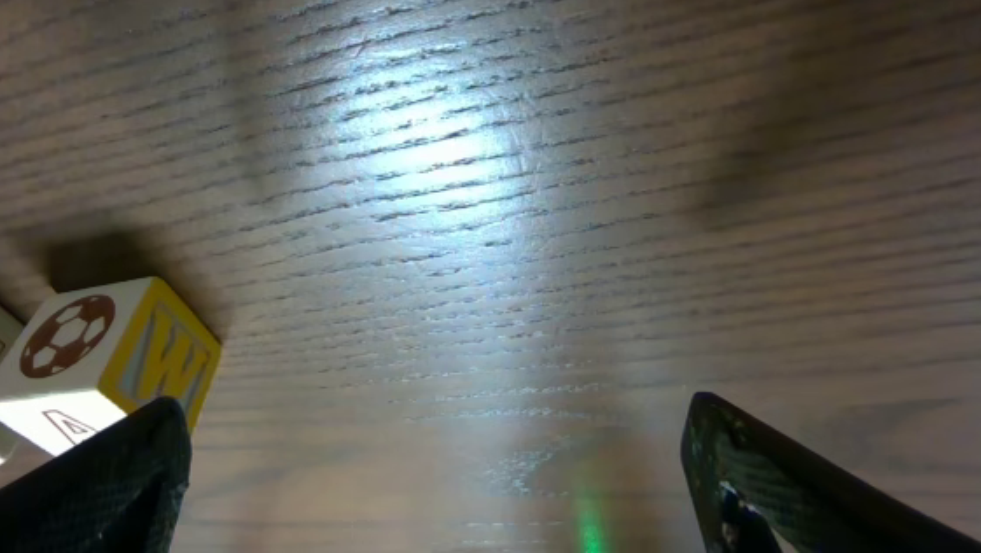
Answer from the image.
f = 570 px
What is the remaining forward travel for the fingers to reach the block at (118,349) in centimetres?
2.0 cm from the fingertips.
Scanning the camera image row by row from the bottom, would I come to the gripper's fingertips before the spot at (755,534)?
No.
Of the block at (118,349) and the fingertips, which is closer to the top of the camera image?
The block at (118,349) is closer to the top edge than the fingertips.
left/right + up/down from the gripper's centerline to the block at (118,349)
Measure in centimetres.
Correction is 6.1 cm to the left and 0.4 cm up.
